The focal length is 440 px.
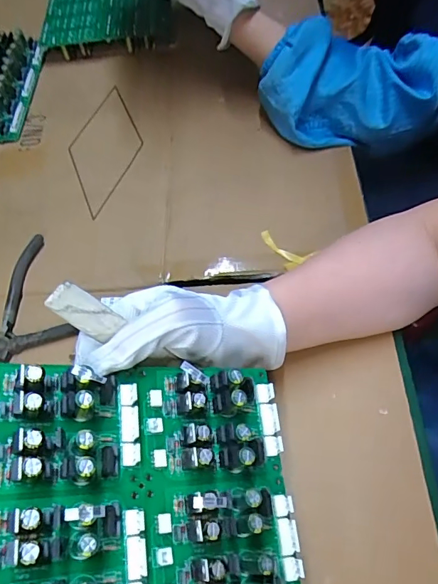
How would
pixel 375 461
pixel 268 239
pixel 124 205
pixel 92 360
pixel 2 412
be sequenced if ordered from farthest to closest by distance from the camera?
pixel 124 205 > pixel 268 239 > pixel 375 461 > pixel 92 360 > pixel 2 412

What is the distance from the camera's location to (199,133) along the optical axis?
1.805 ft

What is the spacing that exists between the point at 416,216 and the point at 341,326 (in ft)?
0.386

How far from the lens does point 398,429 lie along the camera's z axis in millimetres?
330

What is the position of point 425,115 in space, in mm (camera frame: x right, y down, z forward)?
(215, -176, 492)

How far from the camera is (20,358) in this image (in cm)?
38.4

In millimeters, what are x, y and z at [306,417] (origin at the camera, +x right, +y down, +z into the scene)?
(71, 104, 341)

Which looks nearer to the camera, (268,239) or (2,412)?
(2,412)

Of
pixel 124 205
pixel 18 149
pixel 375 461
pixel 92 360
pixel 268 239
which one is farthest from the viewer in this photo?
pixel 18 149

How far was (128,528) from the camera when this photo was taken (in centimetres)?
21.0

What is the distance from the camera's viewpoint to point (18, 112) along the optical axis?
57.4 cm

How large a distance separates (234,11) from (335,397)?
0.396m

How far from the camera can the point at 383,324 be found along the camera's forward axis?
356 millimetres

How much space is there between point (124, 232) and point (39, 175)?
0.467 ft

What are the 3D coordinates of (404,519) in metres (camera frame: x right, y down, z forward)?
(0.139, 0.171, 0.302)

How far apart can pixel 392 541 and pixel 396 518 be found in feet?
0.056

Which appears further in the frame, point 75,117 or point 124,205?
point 75,117

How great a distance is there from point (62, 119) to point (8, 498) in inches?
19.79

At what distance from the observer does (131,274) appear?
43.8cm

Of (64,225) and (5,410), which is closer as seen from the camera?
(5,410)

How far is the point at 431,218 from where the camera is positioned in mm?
374

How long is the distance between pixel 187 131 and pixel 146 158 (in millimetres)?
61

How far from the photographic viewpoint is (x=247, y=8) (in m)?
0.492
